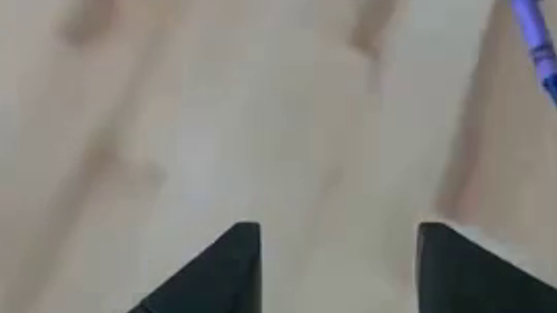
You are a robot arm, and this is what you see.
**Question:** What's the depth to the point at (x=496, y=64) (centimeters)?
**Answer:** 29.4 cm

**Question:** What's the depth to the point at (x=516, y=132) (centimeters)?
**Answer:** 28.3 cm

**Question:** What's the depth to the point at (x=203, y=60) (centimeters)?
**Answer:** 26.8 cm

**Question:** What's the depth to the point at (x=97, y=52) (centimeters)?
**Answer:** 26.1 cm

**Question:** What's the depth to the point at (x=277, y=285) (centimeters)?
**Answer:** 24.0 cm

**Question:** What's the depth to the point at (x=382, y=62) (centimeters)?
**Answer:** 28.3 cm

